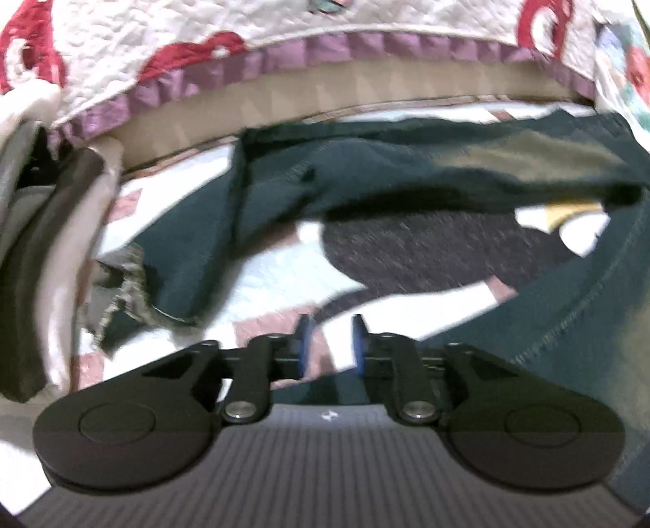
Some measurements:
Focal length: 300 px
Estimate the distance between the camera and the frayed hem at (130, 284). A rough figure will do.
approximately 8 in

How much distance separates the camera from point (341, 338)? A rough figure will do.
approximately 8 in

Pick the farther one: the cartoon-print mat at (427, 260) or the purple ruffle at (325, 45).
the purple ruffle

How far back from the lens is point (444, 267)? A rough figure will do.
approximately 9 in

Point (333, 176): less than 22 in from camera?
yes

From this vantage point, how far off is point (158, 236)? A rough figure will do.
approximately 9 in

